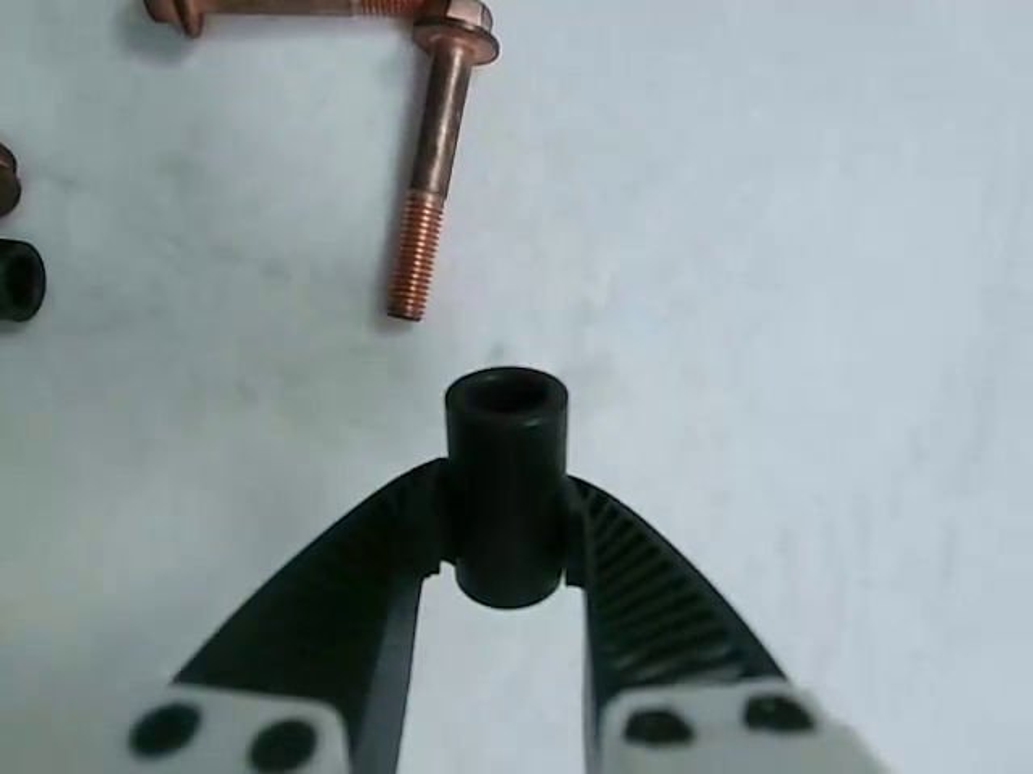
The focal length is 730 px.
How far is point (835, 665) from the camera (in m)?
0.183
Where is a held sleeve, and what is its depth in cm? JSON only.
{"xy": [509, 426], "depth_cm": 11.5}
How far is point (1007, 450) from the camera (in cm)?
19.2
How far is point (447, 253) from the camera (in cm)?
18.0
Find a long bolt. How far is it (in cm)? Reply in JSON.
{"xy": [433, 170], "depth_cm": 17.1}
